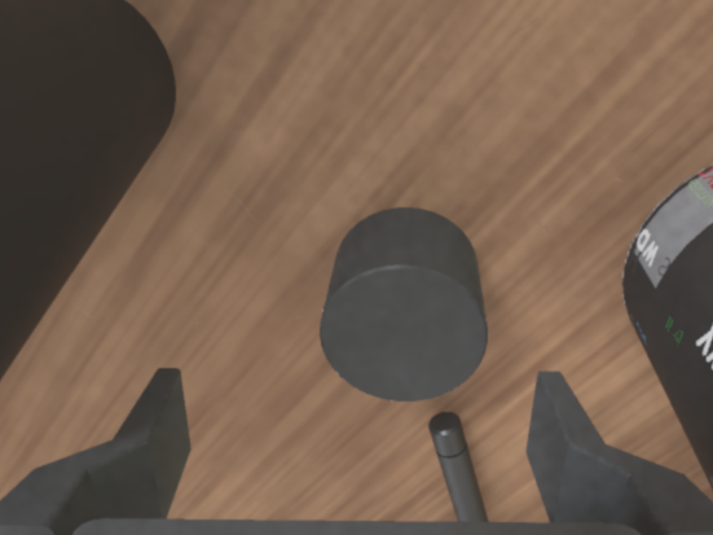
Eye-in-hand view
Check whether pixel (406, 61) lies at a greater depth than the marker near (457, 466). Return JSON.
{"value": false}
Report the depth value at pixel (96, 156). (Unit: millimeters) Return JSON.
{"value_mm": 119}
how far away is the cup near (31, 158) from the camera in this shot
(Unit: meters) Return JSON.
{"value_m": 0.098}
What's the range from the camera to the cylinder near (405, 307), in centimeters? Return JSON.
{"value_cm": 16.2}
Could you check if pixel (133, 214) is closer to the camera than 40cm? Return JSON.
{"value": true}
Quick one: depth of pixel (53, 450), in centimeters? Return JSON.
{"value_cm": 25.2}
